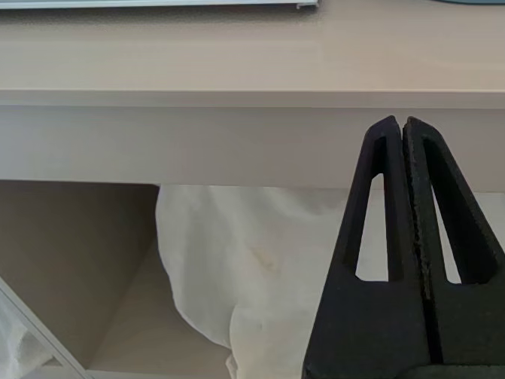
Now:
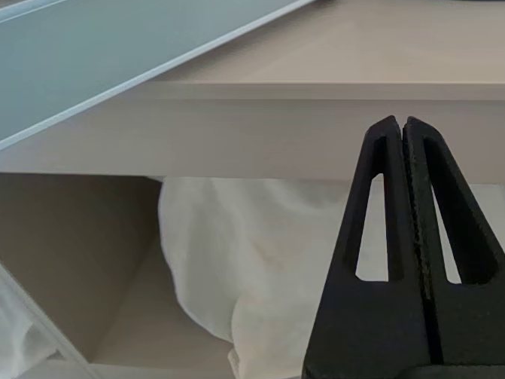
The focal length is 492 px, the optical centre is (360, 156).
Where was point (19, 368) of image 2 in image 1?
[15, 374]
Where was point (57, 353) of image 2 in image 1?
[53, 359]
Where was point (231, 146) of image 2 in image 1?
[228, 154]
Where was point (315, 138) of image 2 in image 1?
[314, 146]
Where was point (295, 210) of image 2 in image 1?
[294, 216]
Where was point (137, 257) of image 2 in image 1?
[134, 261]
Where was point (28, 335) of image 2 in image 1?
[23, 341]
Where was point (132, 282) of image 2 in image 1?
[129, 286]
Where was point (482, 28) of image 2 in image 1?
[486, 33]
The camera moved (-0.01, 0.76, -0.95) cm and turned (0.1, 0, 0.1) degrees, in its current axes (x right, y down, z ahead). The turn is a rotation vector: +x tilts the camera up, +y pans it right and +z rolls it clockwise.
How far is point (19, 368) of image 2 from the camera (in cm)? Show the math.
Same point in image 1: (15, 374)
Lens distortion: small
Corrected for the turn = (15, 374) rotated by (-0.1, 0, -0.1) degrees = (15, 376)
Parallax in y = 376 - 368 = 8 px, too small to triangulate
Depth ~ 72.0 cm
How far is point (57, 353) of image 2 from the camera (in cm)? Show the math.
Same point in image 1: (53, 359)
Lens distortion: small
Corrected for the turn = (53, 359) rotated by (-0.1, 0, -0.1) degrees = (53, 361)
Parallax in y = 361 - 353 = 8 px, too small to triangulate
Depth ~ 72.2 cm
